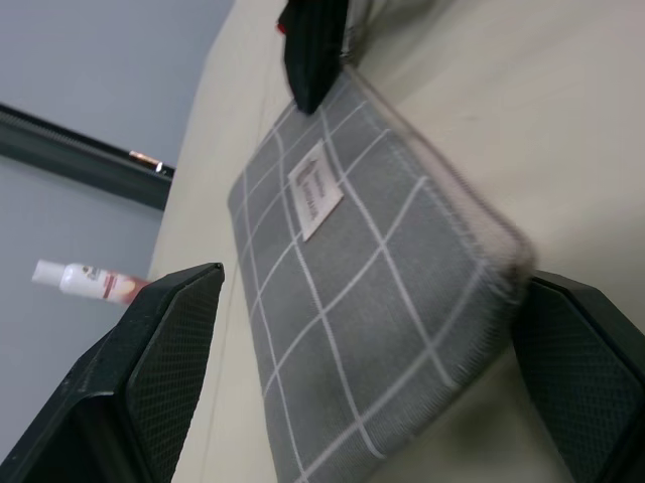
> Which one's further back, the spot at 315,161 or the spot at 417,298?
spot at 315,161
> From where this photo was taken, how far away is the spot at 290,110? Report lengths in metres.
0.25
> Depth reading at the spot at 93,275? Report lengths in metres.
0.48
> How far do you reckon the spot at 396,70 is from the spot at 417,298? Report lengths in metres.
0.13
